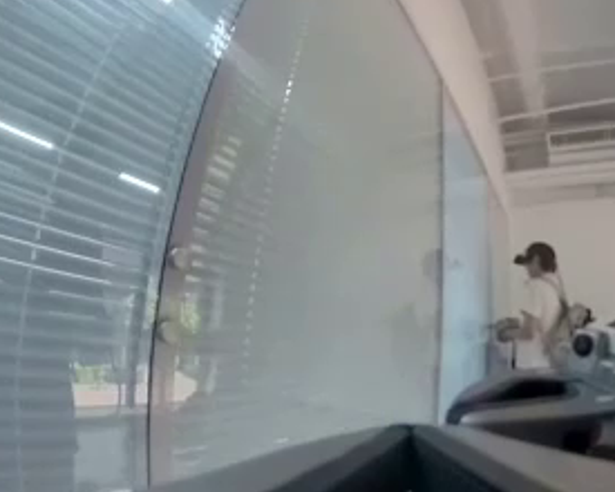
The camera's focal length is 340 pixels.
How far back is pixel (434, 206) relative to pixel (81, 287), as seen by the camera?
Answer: About 0.87 m.
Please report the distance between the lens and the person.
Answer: Looks like 1.51 m.
